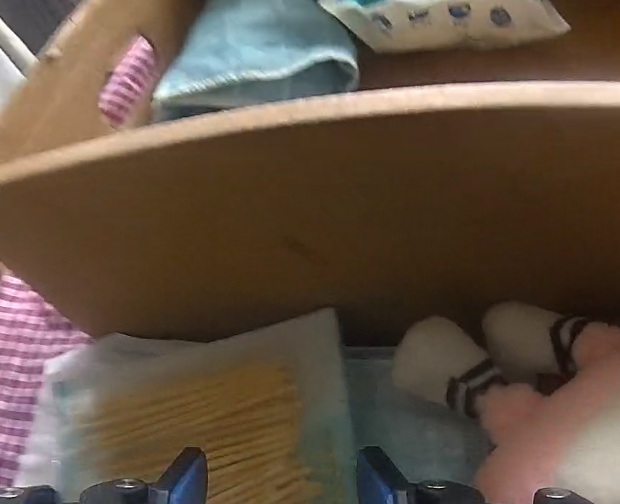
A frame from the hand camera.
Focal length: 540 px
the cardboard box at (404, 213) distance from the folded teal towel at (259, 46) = 19 centimetres
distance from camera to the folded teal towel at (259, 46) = 30 centimetres
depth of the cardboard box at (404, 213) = 15 centimetres
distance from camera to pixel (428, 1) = 28 centimetres
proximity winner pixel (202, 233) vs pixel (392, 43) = pixel (202, 233)
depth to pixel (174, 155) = 15 centimetres
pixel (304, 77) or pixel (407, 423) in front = pixel (407, 423)
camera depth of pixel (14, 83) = 100 centimetres
